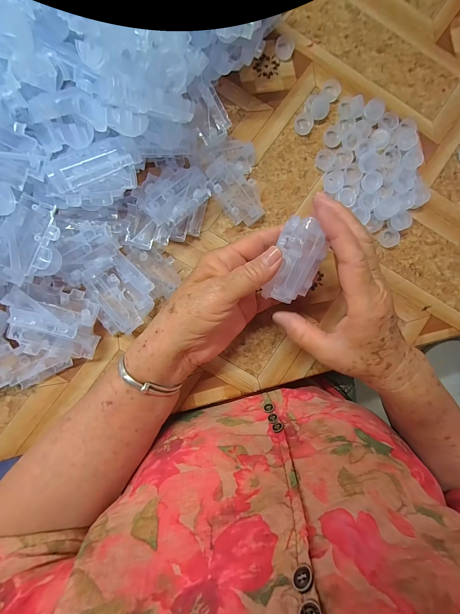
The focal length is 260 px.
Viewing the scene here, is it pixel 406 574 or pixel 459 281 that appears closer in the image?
pixel 406 574

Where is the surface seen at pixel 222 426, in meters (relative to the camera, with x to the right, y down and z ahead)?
(-0.007, 0.118, 0.257)

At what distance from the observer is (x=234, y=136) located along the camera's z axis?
284mm

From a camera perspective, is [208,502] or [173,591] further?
[208,502]

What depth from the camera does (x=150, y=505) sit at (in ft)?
0.62

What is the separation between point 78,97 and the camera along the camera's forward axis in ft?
0.63

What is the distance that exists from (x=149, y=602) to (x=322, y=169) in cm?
37.9

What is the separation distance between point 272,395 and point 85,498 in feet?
0.63

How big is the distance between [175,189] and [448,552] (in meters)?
0.32

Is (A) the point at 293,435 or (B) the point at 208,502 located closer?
(B) the point at 208,502

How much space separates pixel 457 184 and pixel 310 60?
0.741ft

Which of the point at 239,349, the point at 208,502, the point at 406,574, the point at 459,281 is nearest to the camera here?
the point at 406,574

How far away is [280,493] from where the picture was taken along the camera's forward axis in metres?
0.19

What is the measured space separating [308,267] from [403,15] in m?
0.36

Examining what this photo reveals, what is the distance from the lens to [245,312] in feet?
0.79

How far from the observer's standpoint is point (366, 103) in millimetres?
293

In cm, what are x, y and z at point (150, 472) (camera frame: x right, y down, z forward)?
(-6.5, 13.5, 21.4)

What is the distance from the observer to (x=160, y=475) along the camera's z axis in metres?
0.21

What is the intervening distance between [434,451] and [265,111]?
0.39m

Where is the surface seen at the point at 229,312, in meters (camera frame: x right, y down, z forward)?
(0.000, 0.004, 0.195)

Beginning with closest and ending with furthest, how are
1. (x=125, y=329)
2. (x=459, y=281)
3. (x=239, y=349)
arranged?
(x=125, y=329)
(x=239, y=349)
(x=459, y=281)

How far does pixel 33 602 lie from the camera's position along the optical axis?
15.5 cm

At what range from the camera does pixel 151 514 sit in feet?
0.60
